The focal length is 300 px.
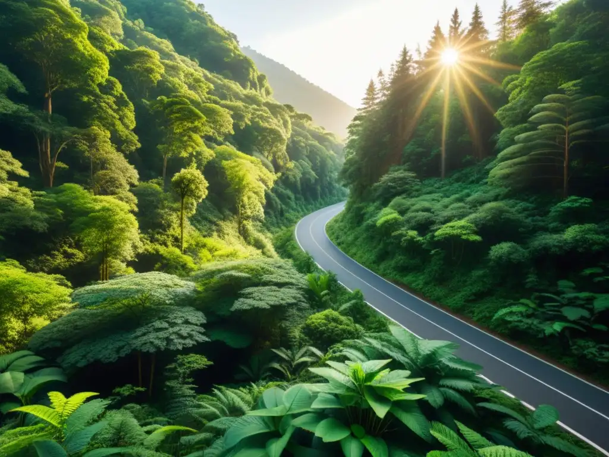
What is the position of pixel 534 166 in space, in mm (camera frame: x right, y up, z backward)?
(13308, 3589, -17219)

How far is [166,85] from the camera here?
1022 inches

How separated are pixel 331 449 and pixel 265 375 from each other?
18.6ft

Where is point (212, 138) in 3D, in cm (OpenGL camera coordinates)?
(-948, 929, -3075)

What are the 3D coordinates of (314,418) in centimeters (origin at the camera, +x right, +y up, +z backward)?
(15, -285, -446)

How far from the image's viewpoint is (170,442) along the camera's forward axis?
5598 mm

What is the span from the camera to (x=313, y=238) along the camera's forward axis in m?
33.0

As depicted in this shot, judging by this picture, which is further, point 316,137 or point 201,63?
point 316,137

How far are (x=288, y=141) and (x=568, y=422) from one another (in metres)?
51.2

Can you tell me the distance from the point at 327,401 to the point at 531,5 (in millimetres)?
40514

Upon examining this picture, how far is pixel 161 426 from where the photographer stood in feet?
17.6

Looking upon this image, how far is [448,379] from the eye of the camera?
18.5ft

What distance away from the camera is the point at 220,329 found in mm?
10688

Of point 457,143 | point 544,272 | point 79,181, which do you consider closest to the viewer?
point 544,272

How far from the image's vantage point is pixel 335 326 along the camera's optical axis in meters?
11.1

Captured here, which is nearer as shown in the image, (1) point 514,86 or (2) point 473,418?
(2) point 473,418

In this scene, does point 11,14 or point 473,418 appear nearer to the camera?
point 473,418

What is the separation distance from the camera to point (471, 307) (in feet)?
48.9

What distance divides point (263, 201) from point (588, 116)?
2191 centimetres

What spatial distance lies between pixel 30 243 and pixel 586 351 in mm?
20982

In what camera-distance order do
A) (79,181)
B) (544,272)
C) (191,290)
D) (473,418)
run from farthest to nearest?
(79,181) → (544,272) → (191,290) → (473,418)

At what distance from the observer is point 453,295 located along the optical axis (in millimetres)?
16281

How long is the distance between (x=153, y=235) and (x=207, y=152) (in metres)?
8.97
